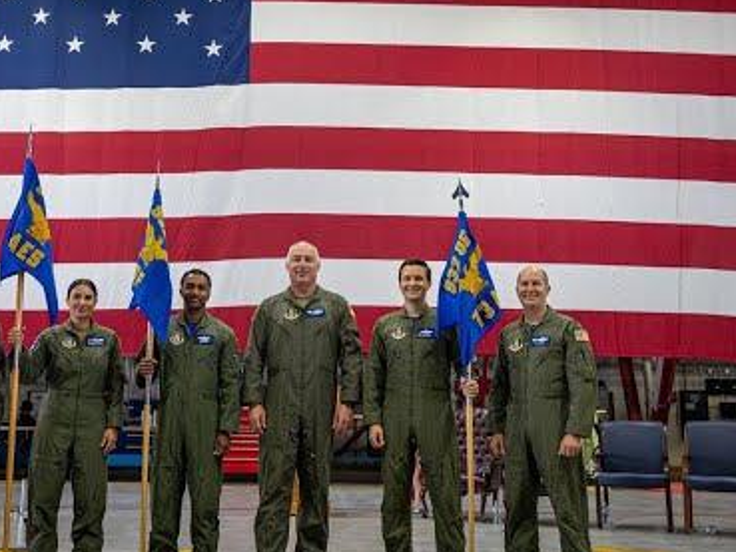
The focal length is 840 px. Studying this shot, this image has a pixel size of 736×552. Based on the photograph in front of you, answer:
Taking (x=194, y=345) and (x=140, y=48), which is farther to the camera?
(x=140, y=48)

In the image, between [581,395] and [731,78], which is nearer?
[581,395]

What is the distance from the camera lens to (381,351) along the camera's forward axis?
3.99 metres

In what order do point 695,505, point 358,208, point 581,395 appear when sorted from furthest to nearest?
point 695,505 → point 358,208 → point 581,395

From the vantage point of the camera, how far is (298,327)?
3863mm

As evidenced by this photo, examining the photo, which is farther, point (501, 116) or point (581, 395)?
point (501, 116)

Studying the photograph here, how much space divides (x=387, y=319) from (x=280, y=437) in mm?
759

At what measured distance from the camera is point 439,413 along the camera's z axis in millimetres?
3890

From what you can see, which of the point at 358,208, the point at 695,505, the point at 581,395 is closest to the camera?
the point at 581,395

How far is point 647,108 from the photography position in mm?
6847

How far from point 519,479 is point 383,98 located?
3.69 meters

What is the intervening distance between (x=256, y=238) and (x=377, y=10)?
211 cm

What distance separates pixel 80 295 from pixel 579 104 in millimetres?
4437

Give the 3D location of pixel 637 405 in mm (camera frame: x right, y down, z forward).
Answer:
(2977, 1437, 9755)

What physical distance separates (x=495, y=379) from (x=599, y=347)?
8.58 feet

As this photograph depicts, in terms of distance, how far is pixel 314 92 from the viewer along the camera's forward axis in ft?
21.8

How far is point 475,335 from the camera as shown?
13.3 feet

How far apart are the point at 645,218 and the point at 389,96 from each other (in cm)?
217

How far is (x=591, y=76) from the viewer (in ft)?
22.5

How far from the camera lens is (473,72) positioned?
6777 millimetres

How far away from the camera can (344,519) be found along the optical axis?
261 inches

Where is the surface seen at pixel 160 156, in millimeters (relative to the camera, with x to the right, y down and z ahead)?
(-1639, -945, 6513)

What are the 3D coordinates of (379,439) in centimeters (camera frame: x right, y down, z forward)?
(5, 74, 386)
